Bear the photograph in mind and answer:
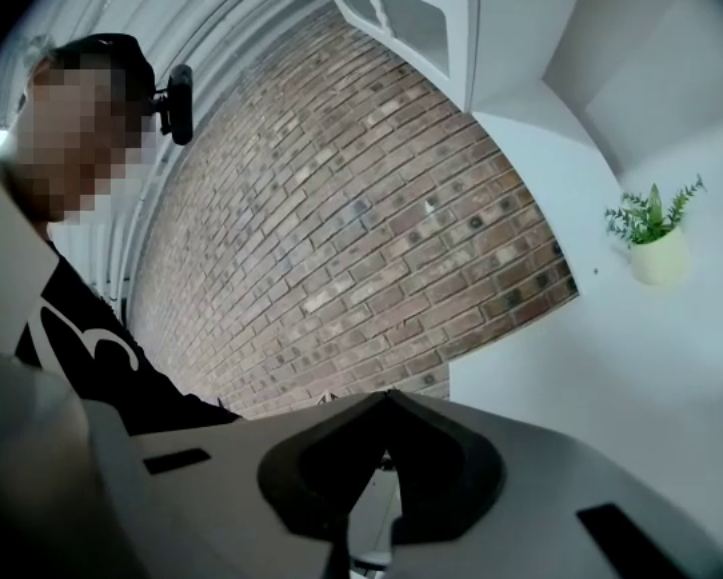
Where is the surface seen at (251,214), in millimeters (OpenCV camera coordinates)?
(-470, -316, 788)

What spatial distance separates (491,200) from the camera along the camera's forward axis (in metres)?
0.466

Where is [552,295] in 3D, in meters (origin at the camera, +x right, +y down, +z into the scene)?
(0.543, 0.016, 0.429)

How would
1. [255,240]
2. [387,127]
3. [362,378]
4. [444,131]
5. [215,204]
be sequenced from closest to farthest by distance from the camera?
[444,131], [387,127], [362,378], [255,240], [215,204]

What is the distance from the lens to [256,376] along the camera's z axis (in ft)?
3.006

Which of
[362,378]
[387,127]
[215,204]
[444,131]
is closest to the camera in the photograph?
[444,131]

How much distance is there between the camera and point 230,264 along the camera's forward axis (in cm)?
87.5

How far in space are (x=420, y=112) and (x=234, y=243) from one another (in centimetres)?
90.2

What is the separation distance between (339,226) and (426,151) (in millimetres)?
356

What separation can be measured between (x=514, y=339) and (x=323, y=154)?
80.1 cm

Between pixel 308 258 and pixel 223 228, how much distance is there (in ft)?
1.765

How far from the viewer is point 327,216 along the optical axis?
0.658m

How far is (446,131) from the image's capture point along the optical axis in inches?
18.92

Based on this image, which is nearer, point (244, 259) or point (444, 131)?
point (444, 131)

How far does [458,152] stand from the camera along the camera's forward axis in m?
0.479

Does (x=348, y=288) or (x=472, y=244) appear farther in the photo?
(x=348, y=288)

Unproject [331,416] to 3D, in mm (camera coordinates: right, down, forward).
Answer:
(-14, 53, 76)

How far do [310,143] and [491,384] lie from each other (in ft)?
2.941

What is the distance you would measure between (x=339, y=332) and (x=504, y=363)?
1.700 ft

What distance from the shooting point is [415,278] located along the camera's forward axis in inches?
22.73

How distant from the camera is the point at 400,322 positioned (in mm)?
611

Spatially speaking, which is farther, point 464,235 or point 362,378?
point 362,378

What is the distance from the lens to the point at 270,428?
66 millimetres
